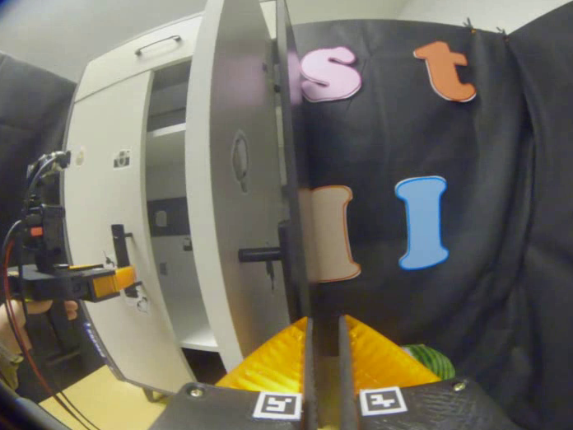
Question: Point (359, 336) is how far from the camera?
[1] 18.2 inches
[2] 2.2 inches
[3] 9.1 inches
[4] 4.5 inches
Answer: 4

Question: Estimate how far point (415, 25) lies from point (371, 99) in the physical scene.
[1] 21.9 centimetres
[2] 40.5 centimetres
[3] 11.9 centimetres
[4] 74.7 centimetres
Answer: 2

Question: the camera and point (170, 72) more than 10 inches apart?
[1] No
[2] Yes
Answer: 2

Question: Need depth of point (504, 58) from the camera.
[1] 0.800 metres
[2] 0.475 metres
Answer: 2

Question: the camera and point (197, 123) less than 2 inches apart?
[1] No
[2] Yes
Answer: 1

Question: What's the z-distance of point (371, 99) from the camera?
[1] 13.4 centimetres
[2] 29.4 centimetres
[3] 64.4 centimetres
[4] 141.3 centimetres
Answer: 3

